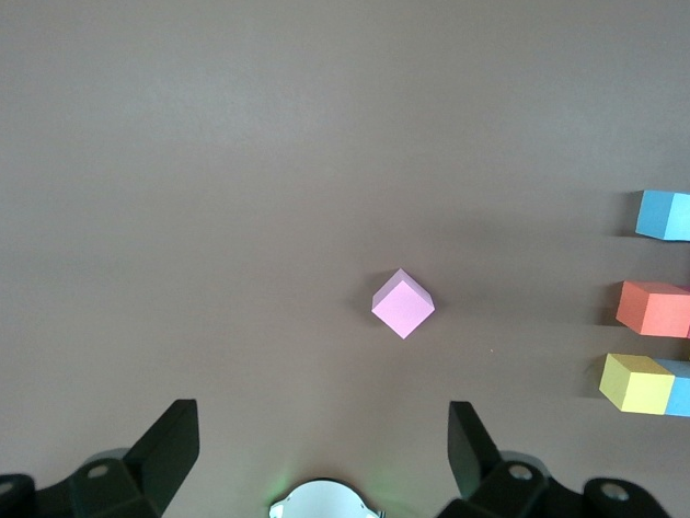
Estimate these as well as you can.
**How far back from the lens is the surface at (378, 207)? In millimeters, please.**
603

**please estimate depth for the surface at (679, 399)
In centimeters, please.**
58.5

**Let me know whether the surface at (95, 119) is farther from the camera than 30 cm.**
Yep.

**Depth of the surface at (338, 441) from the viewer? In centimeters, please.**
69.5

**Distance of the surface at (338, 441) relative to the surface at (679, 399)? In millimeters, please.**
505

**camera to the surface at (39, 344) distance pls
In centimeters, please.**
68.0

